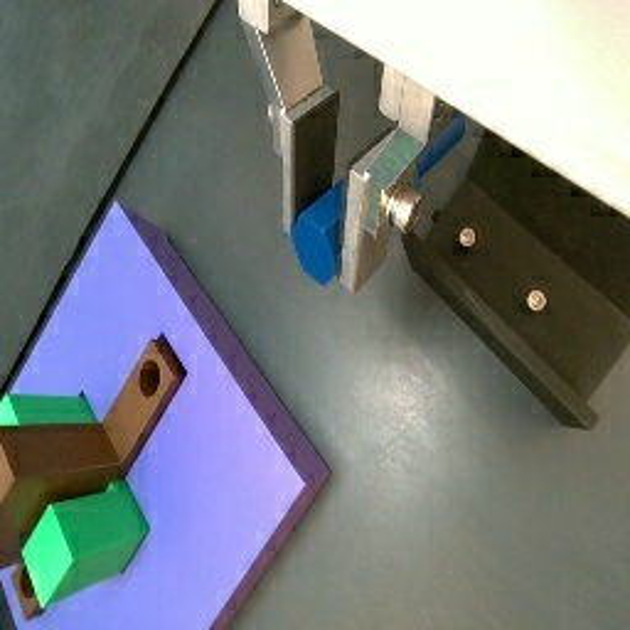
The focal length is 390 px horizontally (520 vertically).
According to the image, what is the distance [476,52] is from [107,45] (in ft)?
1.278

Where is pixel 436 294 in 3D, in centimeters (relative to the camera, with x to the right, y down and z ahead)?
(8.9, -1.2, 26.4)

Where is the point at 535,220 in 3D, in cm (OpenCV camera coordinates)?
(14.0, -4.5, 23.6)

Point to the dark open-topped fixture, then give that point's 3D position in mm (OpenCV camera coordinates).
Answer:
(522, 301), at (133, -8, 237)

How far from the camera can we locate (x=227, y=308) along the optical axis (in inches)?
12.77

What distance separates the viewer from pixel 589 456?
0.221m

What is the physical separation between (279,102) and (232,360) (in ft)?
0.544

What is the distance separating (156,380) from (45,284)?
20.5 centimetres

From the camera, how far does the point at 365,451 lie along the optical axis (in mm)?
268

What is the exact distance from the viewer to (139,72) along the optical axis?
1.197 feet

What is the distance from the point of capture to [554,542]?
0.222m

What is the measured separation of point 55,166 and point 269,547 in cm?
33.3

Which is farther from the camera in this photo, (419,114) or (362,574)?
(362,574)

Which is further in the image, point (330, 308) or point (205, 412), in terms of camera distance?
point (330, 308)

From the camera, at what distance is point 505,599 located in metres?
0.227

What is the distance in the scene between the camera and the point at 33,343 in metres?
0.413

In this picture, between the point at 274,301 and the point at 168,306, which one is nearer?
the point at 168,306

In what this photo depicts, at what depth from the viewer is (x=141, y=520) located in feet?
0.857
